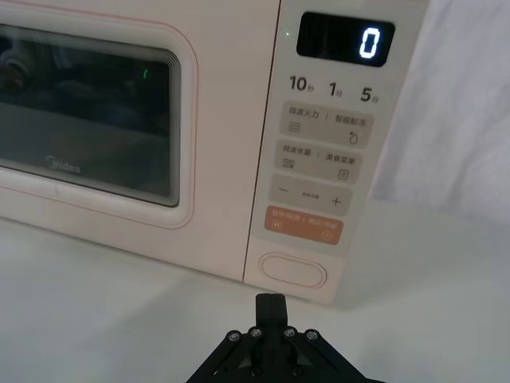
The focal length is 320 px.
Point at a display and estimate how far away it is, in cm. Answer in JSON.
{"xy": [344, 40], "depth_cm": 17.9}
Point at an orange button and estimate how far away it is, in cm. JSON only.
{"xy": [304, 225], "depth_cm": 24.0}
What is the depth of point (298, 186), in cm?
22.6
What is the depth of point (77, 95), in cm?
24.1
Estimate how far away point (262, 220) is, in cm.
24.7
